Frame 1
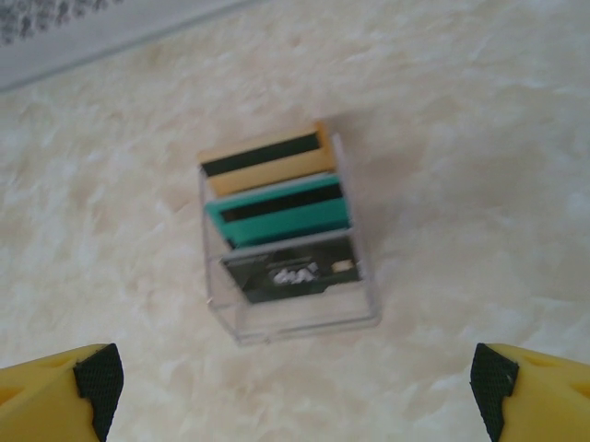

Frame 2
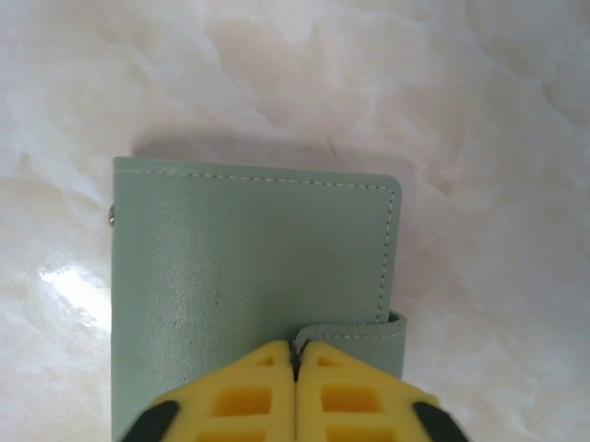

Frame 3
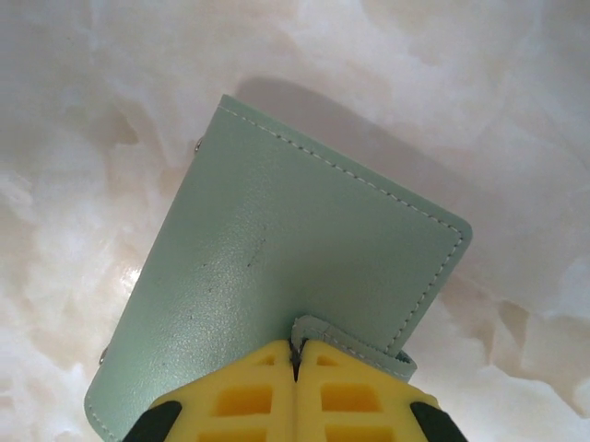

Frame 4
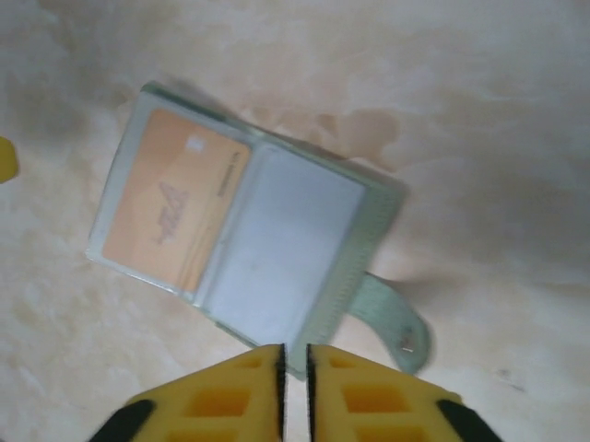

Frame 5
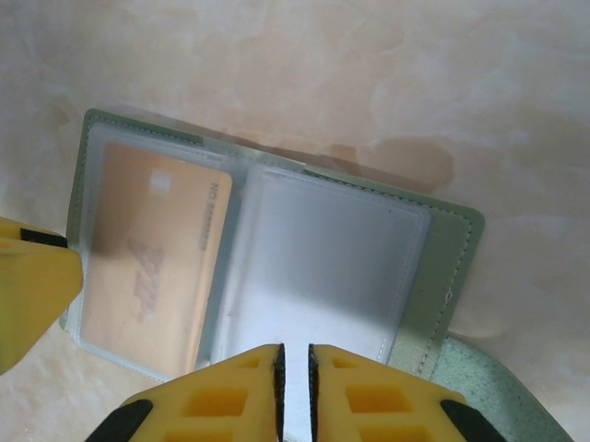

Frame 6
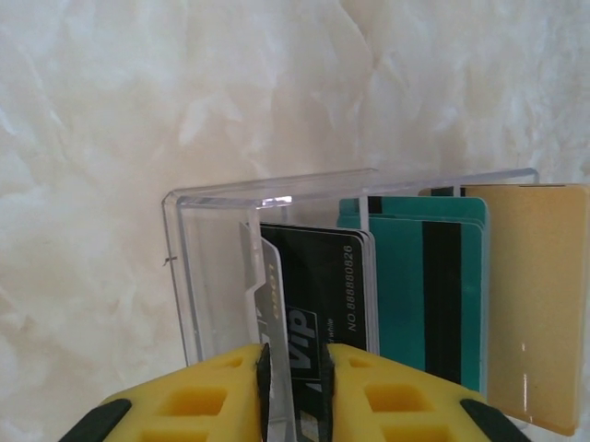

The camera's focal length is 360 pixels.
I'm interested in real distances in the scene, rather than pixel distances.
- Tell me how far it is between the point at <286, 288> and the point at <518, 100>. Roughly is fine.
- 19 centimetres.
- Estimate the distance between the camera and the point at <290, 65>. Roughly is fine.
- 15 centimetres.
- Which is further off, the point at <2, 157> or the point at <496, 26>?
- The point at <496, 26>.
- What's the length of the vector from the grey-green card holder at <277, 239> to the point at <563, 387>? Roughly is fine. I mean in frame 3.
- 10 centimetres.
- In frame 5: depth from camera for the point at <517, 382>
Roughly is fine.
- 11 centimetres.
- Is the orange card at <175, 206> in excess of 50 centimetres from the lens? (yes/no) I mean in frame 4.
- No.
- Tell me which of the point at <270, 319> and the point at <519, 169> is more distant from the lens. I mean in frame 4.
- The point at <270, 319>.
